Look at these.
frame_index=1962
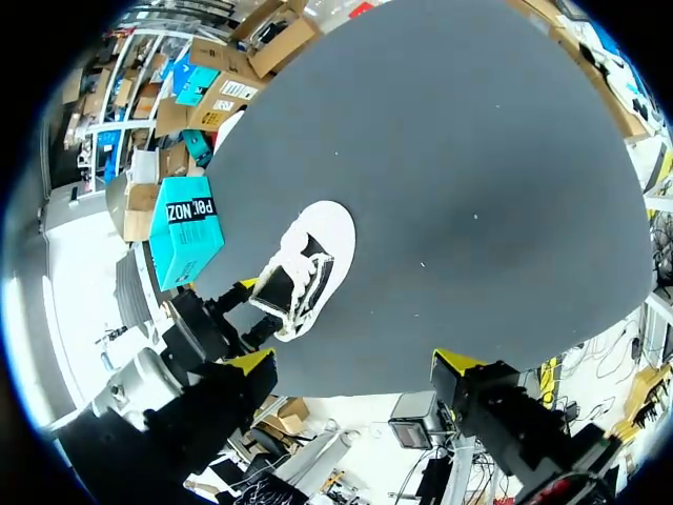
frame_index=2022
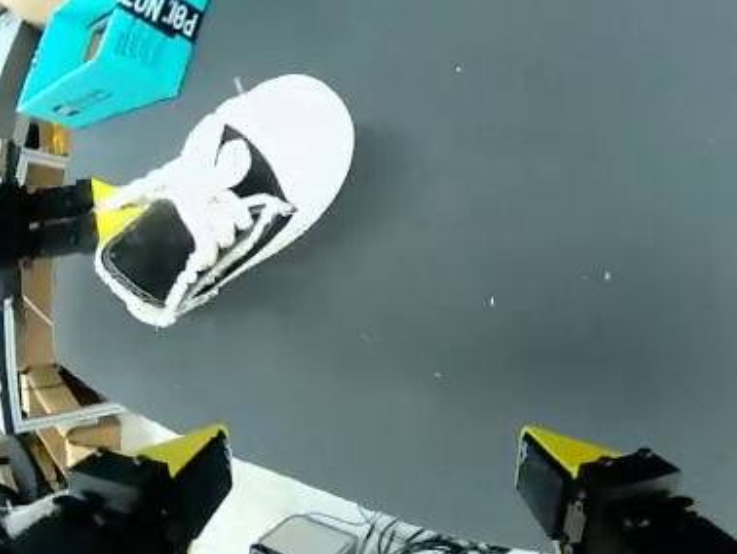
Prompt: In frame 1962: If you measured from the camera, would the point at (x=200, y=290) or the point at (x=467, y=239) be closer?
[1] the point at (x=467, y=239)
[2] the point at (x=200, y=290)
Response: [1]

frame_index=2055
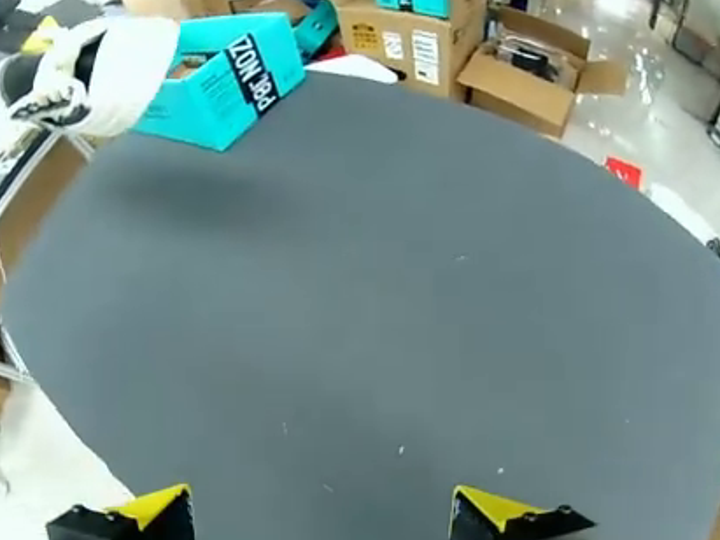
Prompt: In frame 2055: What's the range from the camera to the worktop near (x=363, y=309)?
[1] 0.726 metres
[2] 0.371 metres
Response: [2]

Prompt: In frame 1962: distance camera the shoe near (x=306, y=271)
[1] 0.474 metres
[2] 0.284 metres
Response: [2]

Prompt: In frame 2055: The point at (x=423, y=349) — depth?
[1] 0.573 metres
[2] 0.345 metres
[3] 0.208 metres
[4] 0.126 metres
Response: [2]

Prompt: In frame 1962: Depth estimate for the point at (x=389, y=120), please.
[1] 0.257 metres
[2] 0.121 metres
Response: [1]

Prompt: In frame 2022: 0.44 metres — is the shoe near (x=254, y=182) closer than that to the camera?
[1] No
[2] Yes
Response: [2]

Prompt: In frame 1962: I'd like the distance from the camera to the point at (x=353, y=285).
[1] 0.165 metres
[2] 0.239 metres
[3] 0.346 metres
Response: [3]

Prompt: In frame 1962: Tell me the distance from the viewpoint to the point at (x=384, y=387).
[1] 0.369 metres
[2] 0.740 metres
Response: [1]

